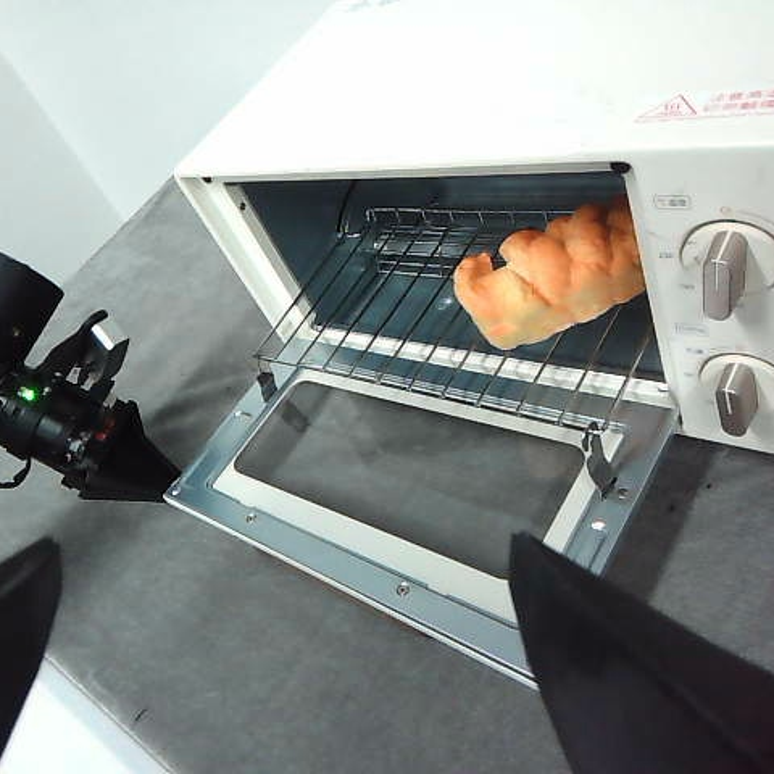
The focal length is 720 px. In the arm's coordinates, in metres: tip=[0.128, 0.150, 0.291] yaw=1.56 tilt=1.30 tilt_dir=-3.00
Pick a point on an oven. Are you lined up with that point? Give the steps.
Oven: pixel (384, 458)
Spot straight below the gripper: below the picture
Offset right in the picture ≈ -0.062 m
Offset up in the picture ≈ 0.285 m
Picture right, in the arm's axes = (cos(yaw), sin(yaw)) = (cos(1.56), sin(1.56)) = (0.011, 1.000)
Picture up, in the arm's axes = (-sin(yaw), cos(yaw)) = (-1.000, 0.011)
Move = offset right × picture right + offset up × picture up = -0.062 × (0.011, 1.000) + 0.285 × (-1.000, 0.011) = (-0.286, -0.059) m
Goal = tip + move = (0.128, 0.150) + (-0.286, -0.059) = (-0.158, 0.091) m
Length of the move = √((-0.286)² + (-0.059)²) = 0.292 m
Lined up (within 0.02 m)? 0.292 ≥ 0.02, so no
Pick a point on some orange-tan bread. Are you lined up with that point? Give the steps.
Orange-tan bread: pixel (563, 274)
Spot straight below the gripper: below the picture
Offset right in the picture ≈ 0.081 m
Offset up in the picture ≈ 0.238 m
Picture right, in the arm's axes = (cos(yaw), sin(yaw)) = (cos(1.56), sin(1.56)) = (0.011, 1.000)
Picture up, in the arm's axes = (-sin(yaw), cos(yaw)) = (-1.000, 0.011)
Move = offset right × picture right + offset up × picture up = 0.081 × (0.011, 1.000) + 0.238 × (-1.000, 0.011) = (-0.237, 0.084) m
Goal = tip + move = (0.128, 0.150) + (-0.237, 0.084) = (-0.109, 0.234) m
Length of the move = √((-0.237)² + 0.084²) = 0.251 m
Lined up (within 0.02 m)? 0.251 ≥ 0.02, so no
